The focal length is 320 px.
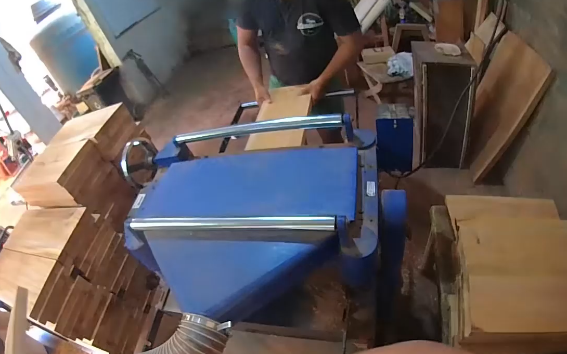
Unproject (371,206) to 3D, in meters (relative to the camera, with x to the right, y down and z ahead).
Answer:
(0.209, 0.063, 0.736)

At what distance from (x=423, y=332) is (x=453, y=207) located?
697 mm

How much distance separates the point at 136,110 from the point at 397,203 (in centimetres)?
298.3

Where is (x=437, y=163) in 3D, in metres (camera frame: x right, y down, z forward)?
(0.933, -0.122, 1.792)

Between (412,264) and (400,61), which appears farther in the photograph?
(400,61)

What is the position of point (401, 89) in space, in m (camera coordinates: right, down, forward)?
(0.999, -0.774, 2.538)

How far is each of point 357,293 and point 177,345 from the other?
0.475 m

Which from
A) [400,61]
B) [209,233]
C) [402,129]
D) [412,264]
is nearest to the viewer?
[209,233]

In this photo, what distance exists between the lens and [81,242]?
0.897 m

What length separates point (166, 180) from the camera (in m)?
0.968

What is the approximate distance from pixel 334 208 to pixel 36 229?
1092mm

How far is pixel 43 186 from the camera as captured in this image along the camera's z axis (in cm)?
91.1

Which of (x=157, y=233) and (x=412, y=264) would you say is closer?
(x=157, y=233)

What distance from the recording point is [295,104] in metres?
1.339

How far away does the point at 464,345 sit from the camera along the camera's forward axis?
28.09 inches

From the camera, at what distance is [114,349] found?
2.944 ft

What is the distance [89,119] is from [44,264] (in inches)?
23.61

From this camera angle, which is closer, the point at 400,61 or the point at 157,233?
the point at 157,233

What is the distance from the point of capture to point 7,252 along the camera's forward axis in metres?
0.915

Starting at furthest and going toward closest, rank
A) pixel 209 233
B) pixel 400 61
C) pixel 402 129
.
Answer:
pixel 400 61
pixel 402 129
pixel 209 233

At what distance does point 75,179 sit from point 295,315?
849 mm

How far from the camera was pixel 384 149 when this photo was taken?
88.1cm

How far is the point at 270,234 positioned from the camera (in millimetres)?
664
